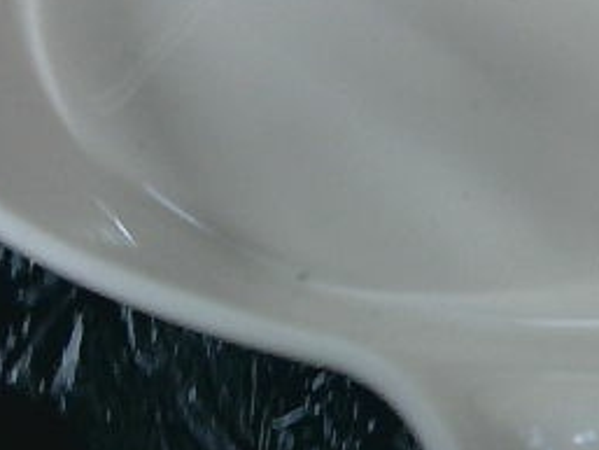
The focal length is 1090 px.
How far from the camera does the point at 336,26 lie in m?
0.193

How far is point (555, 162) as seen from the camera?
0.180 meters

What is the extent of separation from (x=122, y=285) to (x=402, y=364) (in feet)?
0.128

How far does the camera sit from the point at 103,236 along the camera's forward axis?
0.545ft

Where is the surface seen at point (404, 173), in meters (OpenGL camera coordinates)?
(0.018, 0.009, -0.184)

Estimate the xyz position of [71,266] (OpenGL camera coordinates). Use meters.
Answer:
(-0.029, -0.006, -0.148)

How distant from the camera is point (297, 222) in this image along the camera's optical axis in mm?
185

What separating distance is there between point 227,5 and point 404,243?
0.053 meters

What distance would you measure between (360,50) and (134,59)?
0.039 meters

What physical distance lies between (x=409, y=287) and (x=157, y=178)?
4.6 centimetres

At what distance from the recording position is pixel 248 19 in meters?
0.196

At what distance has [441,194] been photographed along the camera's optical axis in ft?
0.598

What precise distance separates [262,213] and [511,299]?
4.4cm

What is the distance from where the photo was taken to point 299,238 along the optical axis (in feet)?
0.604

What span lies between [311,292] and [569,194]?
46 mm

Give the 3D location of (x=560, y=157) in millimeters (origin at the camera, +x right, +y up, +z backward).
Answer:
(44, 12, -181)

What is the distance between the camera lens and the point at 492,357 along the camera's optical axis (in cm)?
13.7

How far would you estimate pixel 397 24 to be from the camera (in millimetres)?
191
